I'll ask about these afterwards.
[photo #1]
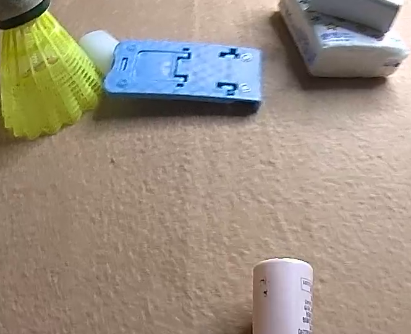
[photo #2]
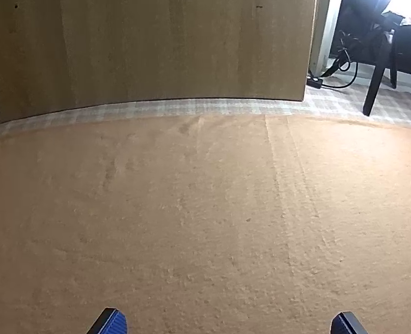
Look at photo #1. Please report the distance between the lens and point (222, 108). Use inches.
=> 8.9 inches.
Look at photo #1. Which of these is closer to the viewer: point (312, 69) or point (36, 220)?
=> Point (36, 220).
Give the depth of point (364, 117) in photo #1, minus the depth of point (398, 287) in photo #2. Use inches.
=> -1.5 inches.
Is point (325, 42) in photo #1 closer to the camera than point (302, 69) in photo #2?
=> Yes.
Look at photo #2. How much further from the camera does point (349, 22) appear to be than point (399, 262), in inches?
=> 9.3 inches.
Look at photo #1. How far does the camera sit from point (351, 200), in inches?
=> 7.2 inches.
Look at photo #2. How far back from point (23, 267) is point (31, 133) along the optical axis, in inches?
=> 7.2 inches.
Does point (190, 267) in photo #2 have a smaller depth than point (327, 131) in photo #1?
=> No.
